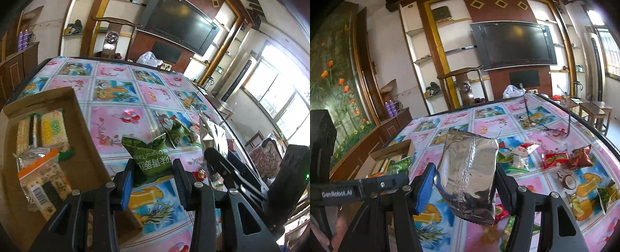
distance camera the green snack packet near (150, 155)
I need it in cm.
around 10.7 centimeters

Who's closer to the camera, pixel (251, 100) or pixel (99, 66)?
pixel (99, 66)

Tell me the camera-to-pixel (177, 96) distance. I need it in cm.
around 44.6 centimeters

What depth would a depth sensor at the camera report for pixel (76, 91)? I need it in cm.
around 25.7 centimeters

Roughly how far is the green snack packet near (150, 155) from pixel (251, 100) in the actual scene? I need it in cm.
around 324.6 centimeters

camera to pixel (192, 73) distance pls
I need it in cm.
around 202.5 centimeters

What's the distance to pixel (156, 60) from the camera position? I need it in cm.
around 128.4 centimeters

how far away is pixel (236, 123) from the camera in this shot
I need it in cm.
around 254.5 centimeters

